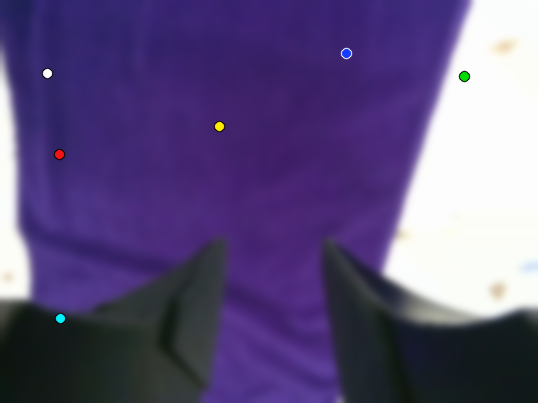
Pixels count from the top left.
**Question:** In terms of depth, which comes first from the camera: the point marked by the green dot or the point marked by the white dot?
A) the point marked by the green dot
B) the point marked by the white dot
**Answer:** A

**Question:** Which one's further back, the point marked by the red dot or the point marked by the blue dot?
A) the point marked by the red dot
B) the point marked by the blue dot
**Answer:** A

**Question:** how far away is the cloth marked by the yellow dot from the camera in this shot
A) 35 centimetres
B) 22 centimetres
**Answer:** B

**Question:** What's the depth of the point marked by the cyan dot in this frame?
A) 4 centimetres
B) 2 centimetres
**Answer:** A

